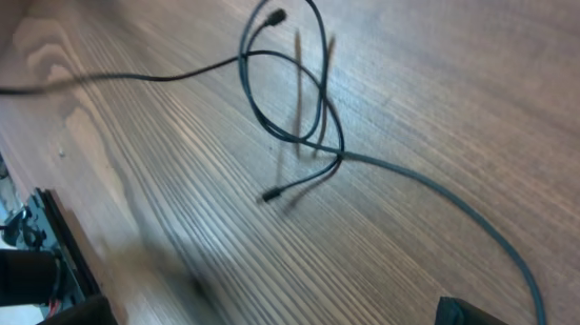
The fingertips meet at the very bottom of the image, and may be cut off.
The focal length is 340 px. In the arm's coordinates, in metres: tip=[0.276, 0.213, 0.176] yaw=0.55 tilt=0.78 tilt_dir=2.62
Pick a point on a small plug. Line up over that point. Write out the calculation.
Small plug: pixel (278, 16)
Where the gripper would land: (385, 288)
Error right in the picture ~ -0.094 m
Error up in the picture ~ 0.279 m
Picture right, in the arm's axes = (cos(yaw), sin(yaw)) = (cos(0.55), sin(0.55)) = (0.853, 0.523)
Picture up, in the arm's axes = (-sin(yaw), cos(yaw)) = (-0.523, 0.853)
Move = error right * picture right + error up * picture up = -0.094 * (0.853, 0.523) + 0.279 * (-0.523, 0.853) = (-0.226, 0.189) m
Goal = tip + move = (0.276, 0.213) + (-0.226, 0.189) = (0.050, 0.402) m
Distance to move = sqrt((-0.226)**2 + 0.189**2) = 0.295 m
Lined up before moving (within 0.02 m)? 0.295 >= 0.02, so no
